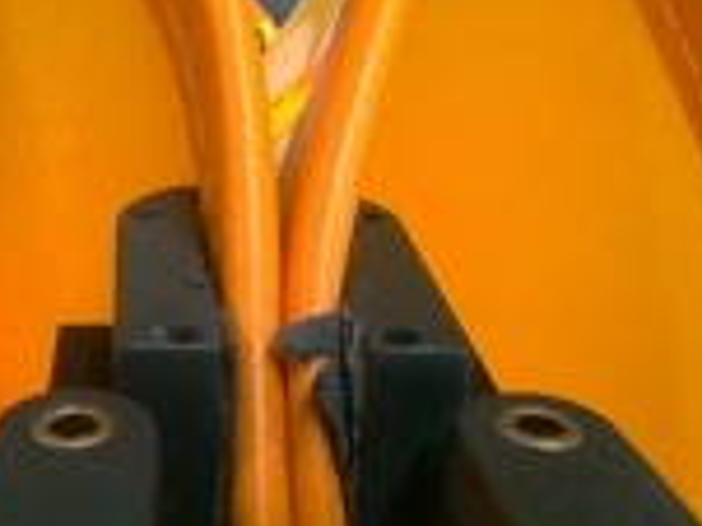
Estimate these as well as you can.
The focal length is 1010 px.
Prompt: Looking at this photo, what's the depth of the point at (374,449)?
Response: 88 mm

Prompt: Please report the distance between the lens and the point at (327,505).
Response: 88 mm

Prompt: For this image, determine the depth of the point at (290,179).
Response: 108 mm

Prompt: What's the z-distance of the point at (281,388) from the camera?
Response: 92 mm

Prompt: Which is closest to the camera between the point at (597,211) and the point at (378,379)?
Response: The point at (378,379)

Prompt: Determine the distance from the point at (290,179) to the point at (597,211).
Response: 110 mm

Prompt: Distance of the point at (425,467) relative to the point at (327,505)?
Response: 9 mm

